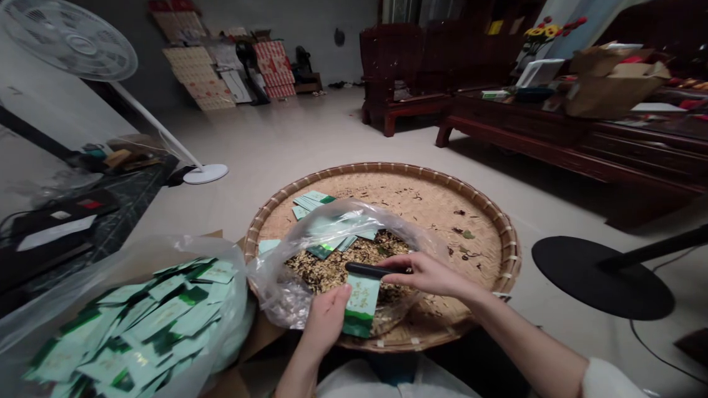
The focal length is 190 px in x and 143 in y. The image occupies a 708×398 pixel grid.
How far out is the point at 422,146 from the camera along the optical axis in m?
1.848

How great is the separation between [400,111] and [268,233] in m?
1.806

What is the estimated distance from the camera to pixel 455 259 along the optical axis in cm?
48.0

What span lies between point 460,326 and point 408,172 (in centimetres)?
57.3

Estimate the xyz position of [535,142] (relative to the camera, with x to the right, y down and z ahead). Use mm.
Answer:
(1076, -448, 1162)

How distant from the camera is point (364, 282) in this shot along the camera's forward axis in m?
0.326

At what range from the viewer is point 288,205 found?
70.5 centimetres

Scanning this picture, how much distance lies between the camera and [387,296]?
39.6 centimetres

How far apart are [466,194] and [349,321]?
53.4 cm

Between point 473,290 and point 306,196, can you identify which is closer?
point 473,290

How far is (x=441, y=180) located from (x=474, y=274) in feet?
1.239

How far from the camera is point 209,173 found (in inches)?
63.84

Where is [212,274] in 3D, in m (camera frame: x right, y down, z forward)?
(-0.352, 0.248, 0.485)

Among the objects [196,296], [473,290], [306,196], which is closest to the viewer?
[473,290]

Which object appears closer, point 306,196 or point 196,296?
point 196,296

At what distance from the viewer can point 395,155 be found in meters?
1.800

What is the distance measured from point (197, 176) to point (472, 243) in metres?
2.086

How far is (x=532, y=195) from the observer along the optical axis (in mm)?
1407

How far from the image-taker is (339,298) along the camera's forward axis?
0.994 ft

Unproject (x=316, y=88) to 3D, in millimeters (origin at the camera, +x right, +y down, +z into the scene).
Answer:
(-836, -3293, 4231)

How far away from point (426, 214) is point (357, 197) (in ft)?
0.763

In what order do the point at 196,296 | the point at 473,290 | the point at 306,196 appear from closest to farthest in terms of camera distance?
the point at 473,290 < the point at 196,296 < the point at 306,196
